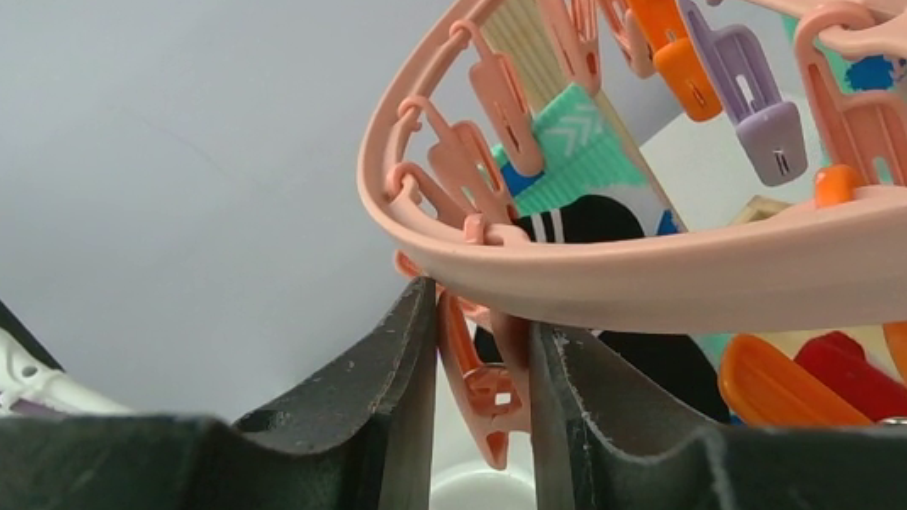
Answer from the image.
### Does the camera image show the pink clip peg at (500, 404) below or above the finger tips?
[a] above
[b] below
[b] below

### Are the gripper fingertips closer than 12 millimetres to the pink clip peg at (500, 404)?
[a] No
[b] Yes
[a] No

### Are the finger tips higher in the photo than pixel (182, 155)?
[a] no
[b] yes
[a] no

